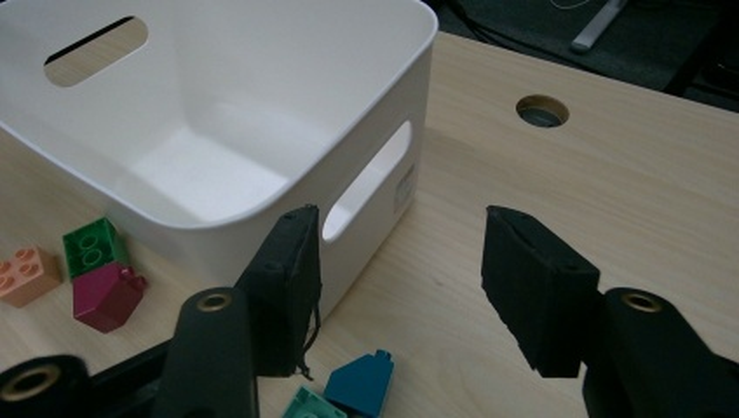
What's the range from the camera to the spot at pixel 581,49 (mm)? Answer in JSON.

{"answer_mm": 1464}

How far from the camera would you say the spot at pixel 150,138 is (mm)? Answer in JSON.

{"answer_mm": 350}

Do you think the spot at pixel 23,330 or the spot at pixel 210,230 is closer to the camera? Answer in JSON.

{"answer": "spot at pixel 210,230"}

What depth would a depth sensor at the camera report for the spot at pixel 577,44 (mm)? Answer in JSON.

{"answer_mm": 1466}

